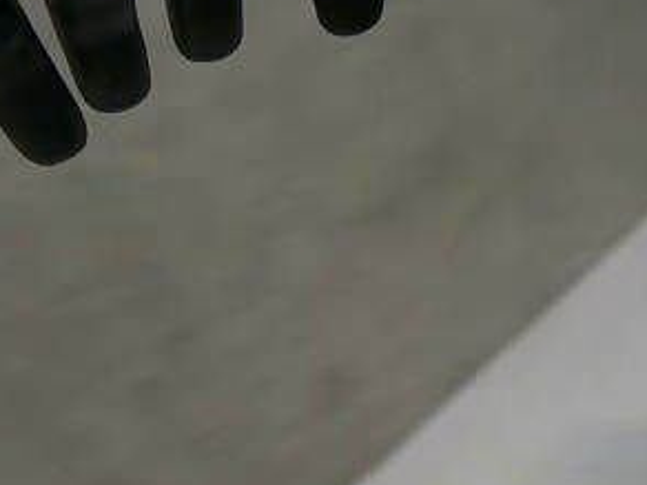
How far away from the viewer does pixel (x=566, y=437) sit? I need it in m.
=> 0.525
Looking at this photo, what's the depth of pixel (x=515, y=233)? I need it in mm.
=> 768
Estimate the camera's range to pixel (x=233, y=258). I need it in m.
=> 0.634
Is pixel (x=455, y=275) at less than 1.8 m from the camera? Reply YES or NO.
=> YES
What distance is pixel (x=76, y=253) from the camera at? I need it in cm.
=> 57.9
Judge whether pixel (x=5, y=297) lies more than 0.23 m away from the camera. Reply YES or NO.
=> YES
